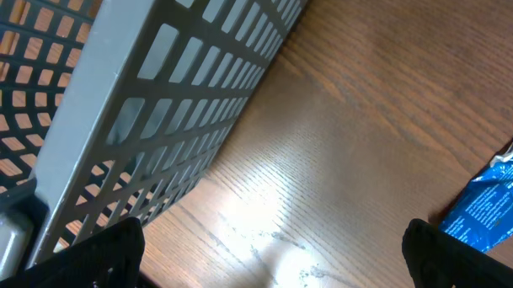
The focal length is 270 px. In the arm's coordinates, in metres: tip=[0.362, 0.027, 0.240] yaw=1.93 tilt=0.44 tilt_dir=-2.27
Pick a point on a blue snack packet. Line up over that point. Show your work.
Blue snack packet: at (497, 207)
Spot straight below the gripper: (317, 150)
Error right in the picture ≈ 0.184 m
Error up in the picture ≈ -0.049 m
Picture right, in the arm's axes = (cos(yaw), sin(yaw)) = (cos(1.93), sin(1.93)) = (-0.352, 0.936)
Picture up, in the arm's axes = (-sin(yaw), cos(yaw)) = (-0.936, -0.352)
Move = error right · picture right + error up · picture up = 0.184 · (-0.352, 0.936) + (-0.049) · (-0.936, -0.352) = (-0.019, 0.189) m
Goal = tip + move = (0.362, 0.027) + (-0.019, 0.189) = (0.343, 0.216) m
Distance to move = √((-0.019)² + 0.189²) = 0.190 m
Lined up before the move (within 0.02 m)? 0.190 ≥ 0.02, so no
